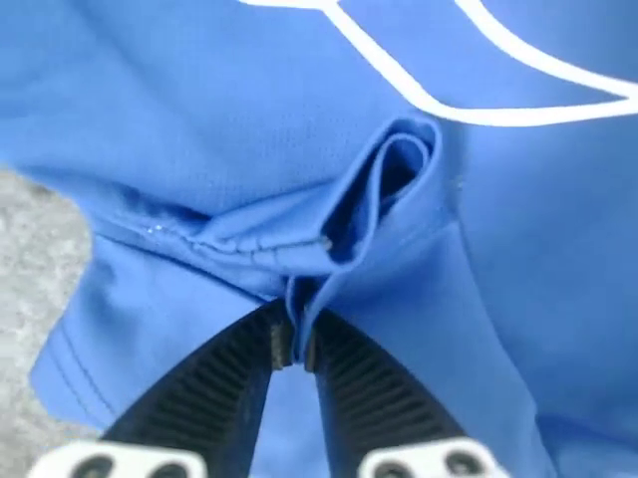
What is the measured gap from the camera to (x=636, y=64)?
0.114m

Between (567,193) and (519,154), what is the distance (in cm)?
1.8

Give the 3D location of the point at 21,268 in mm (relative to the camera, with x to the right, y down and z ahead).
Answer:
(-86, 10, 133)

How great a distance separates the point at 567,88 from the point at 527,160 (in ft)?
0.066

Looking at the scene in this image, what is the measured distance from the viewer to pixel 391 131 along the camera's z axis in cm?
11.5

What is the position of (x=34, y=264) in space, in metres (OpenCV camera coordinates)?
(-0.082, 0.008, 0.132)

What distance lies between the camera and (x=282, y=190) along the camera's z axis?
122 mm

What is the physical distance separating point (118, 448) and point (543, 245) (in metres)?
0.116

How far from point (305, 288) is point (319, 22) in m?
0.069

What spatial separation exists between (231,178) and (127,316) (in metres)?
0.053

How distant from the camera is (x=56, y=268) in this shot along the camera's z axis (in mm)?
133

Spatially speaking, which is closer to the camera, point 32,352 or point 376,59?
point 376,59

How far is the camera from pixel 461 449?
0.074 meters

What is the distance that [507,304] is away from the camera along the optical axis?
0.137 meters

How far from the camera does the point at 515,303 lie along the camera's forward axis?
137 millimetres

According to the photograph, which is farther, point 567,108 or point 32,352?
point 32,352

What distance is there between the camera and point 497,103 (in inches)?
4.48

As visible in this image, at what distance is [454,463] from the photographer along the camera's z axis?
74mm

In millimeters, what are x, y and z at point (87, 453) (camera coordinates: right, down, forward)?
(-36, 34, 71)

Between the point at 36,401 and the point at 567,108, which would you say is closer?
the point at 567,108
